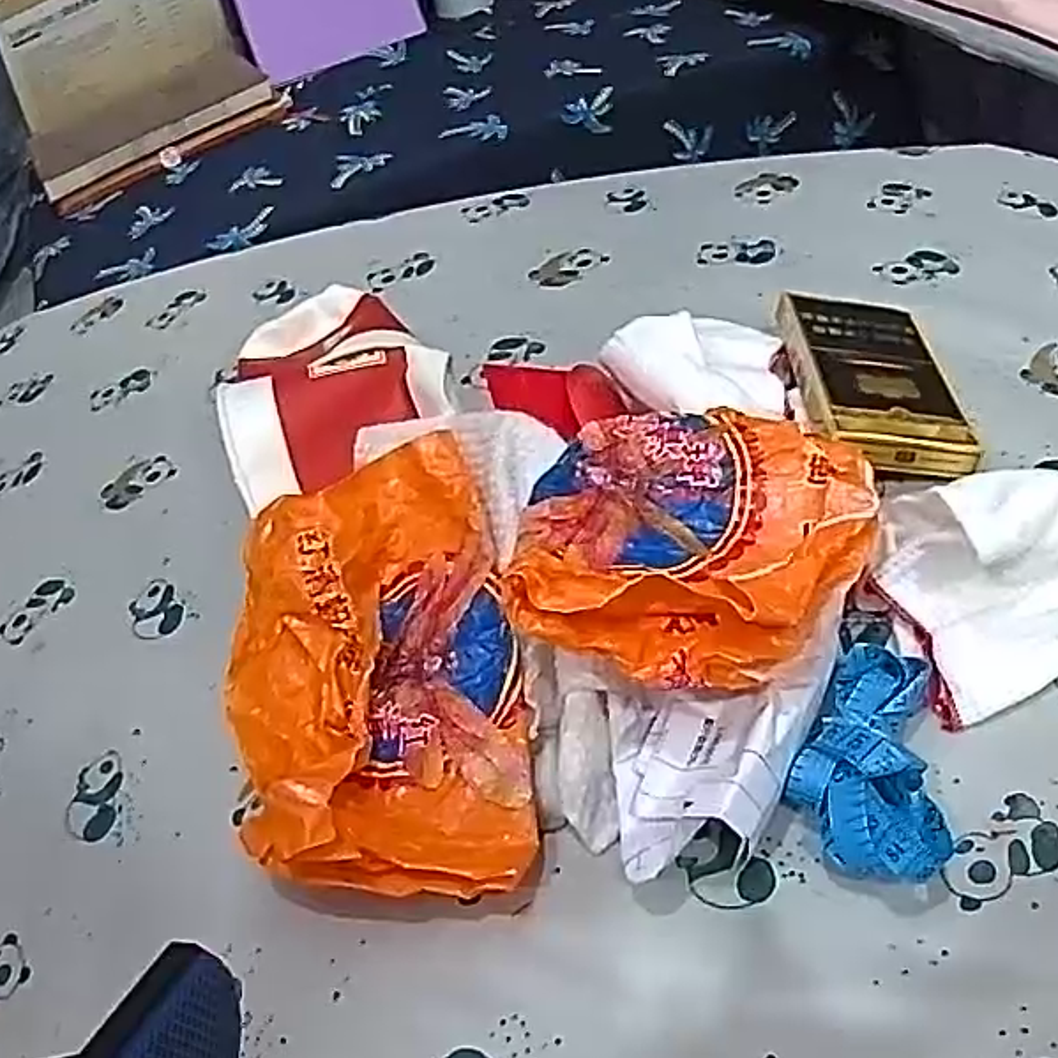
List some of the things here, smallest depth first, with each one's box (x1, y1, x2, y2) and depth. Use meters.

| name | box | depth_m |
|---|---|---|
| orange plastic bag | [503, 410, 876, 692] | 0.292 |
| orange plastic bag | [224, 435, 539, 899] | 0.307 |
| white cloth | [597, 311, 790, 419] | 0.353 |

